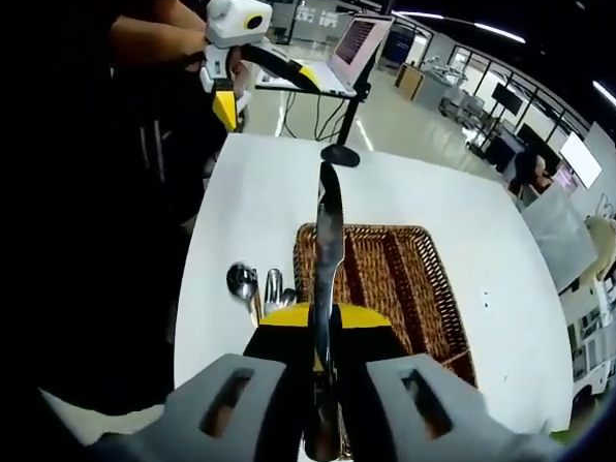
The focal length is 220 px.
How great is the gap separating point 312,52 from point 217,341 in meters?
6.192

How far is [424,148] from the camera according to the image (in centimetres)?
258.7

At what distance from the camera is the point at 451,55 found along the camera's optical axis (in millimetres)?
3460

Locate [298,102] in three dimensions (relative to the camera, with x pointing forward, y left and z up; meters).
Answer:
(2.618, 0.156, 1.740)

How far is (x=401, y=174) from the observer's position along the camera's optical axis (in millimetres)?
564

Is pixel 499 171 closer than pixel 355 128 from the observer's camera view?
No

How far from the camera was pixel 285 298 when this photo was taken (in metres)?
0.312

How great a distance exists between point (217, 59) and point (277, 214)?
28.3cm

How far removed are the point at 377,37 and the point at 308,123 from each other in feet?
6.810

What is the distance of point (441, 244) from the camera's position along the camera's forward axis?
1.427 feet

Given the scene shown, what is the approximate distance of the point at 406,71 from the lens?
145.04 inches

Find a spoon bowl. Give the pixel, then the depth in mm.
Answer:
(241, 282), 307 mm

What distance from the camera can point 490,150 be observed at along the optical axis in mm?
2962

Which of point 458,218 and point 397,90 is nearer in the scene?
point 458,218

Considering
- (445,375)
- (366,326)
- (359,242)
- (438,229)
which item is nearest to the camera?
(445,375)

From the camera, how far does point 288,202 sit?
16.73 inches

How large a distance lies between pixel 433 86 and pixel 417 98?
1.728 ft

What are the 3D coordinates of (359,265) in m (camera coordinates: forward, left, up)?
(0.316, -0.075, -0.051)

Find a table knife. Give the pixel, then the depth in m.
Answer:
[328,252], 0.130 m
